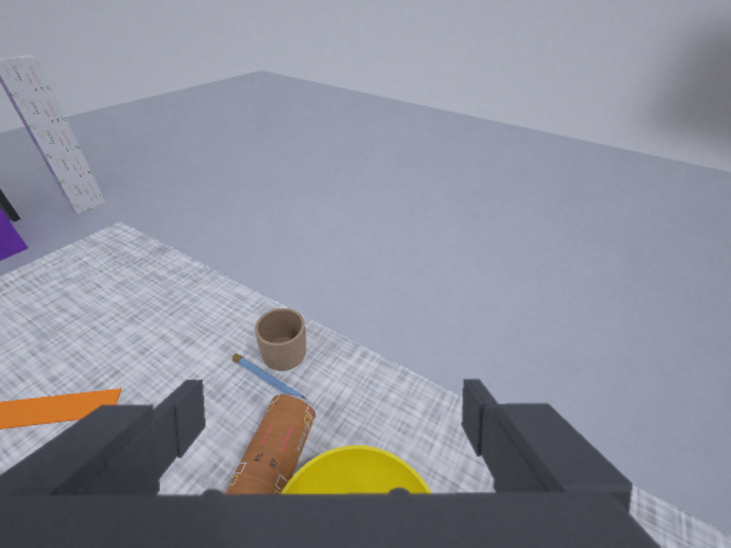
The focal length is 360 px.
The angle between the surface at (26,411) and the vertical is 90°.
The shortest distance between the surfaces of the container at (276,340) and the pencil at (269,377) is 0.9 centimetres.
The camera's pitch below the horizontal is 41°.
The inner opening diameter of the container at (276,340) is 5.5 centimetres.
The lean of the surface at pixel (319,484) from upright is 30°.
